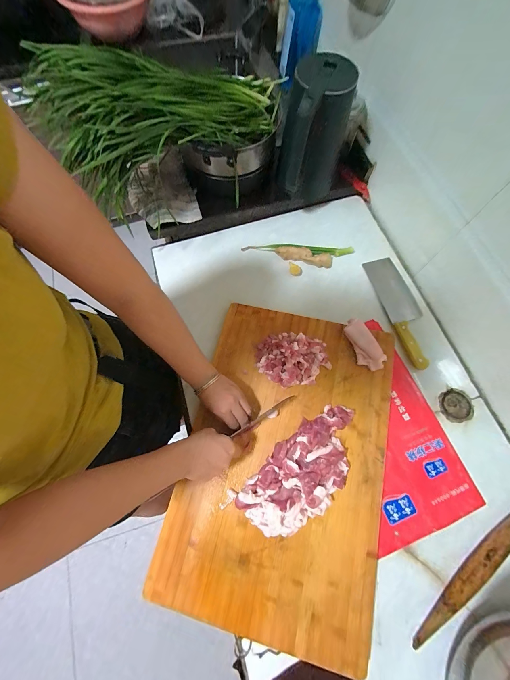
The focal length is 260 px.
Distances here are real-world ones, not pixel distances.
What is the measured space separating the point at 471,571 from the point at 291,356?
18.36 inches

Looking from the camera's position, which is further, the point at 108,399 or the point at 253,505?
the point at 253,505

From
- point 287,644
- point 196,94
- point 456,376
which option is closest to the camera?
point 287,644

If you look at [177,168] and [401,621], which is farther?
[177,168]

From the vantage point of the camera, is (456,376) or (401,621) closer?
(401,621)

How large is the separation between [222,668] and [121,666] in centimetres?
38.2

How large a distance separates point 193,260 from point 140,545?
45.17 inches

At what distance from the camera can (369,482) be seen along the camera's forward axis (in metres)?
0.475

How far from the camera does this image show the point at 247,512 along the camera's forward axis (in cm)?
46.3

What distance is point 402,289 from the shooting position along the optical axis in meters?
0.645

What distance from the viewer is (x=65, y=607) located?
956mm

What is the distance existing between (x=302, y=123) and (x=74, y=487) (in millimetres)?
767

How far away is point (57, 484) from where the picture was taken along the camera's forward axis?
0.294 meters

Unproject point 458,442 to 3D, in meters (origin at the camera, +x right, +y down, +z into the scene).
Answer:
(0.411, 0.207, 0.525)

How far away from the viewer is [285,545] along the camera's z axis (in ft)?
1.488

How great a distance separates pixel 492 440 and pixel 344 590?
0.402 m

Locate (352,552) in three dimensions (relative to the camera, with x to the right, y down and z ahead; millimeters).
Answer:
(164, 359, 440)

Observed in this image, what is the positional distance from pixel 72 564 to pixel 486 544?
1.331 meters

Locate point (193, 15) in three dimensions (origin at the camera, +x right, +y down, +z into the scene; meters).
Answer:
(-0.218, -1.143, 0.917)

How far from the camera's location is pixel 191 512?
0.481 metres

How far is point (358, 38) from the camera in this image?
2.047 feet

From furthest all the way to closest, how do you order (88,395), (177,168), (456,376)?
1. (177,168)
2. (456,376)
3. (88,395)

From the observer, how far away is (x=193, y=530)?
47.1cm
